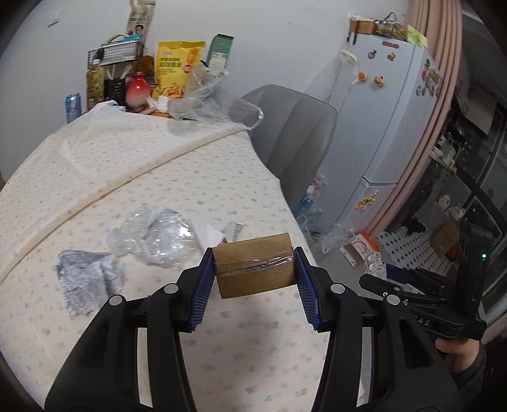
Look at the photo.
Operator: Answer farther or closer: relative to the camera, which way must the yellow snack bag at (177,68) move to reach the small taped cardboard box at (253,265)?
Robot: closer
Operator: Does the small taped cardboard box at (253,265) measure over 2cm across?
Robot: yes
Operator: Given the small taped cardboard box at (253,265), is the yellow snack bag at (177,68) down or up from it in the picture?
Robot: up
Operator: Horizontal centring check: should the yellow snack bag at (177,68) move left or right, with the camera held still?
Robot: right
